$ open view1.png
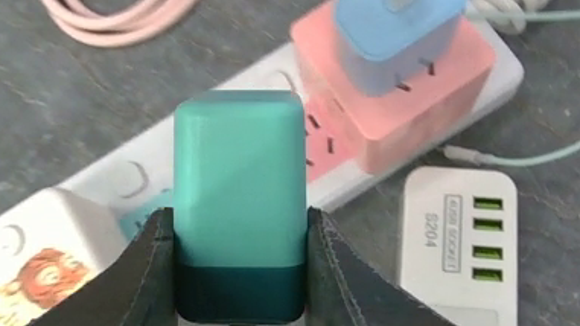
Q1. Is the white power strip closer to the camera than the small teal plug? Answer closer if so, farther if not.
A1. farther

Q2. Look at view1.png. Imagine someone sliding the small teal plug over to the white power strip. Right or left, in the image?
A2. right

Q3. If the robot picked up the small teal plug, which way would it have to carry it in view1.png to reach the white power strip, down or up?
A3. down

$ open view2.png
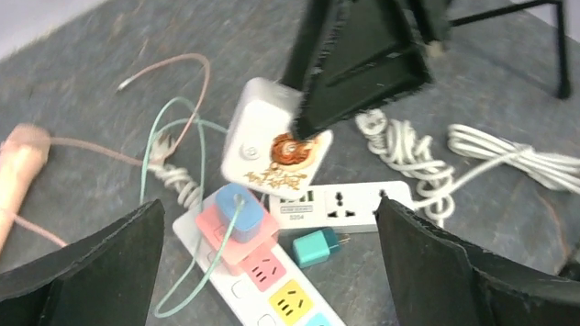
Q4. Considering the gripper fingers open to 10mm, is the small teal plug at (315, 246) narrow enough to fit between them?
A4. nope

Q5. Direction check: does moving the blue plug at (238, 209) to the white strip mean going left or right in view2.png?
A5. right

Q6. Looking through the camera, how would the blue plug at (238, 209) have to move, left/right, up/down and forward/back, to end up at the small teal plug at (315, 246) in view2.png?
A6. 71mm right, 49mm down and 88mm forward

